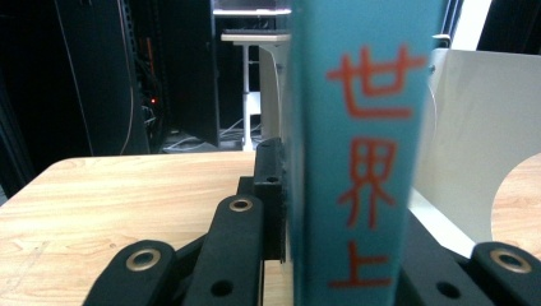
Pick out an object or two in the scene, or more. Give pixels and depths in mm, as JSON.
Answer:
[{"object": "pale rack panel", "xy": [485, 134], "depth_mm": 252}]

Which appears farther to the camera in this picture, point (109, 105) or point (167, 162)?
point (109, 105)

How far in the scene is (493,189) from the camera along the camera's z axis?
0.808ft

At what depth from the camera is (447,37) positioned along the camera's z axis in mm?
924

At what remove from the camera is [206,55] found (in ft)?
4.922

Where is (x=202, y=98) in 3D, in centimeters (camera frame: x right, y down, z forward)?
(-40.8, -32.7, 165.7)

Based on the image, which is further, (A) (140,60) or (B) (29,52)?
(A) (140,60)

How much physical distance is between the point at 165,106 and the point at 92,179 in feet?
5.517

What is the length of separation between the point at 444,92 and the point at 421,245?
0.979ft

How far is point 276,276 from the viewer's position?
228mm

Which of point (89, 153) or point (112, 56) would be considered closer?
point (112, 56)

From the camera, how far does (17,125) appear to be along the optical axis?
104.4 centimetres

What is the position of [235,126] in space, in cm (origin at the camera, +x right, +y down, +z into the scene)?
(-25.9, -19.6, 205.1)

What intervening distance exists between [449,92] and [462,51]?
41 millimetres

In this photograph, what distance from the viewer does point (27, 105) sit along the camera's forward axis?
1094 millimetres

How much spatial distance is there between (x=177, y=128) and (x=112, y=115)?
2.533ft

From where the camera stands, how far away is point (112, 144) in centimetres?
127.7

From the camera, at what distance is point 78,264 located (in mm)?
237
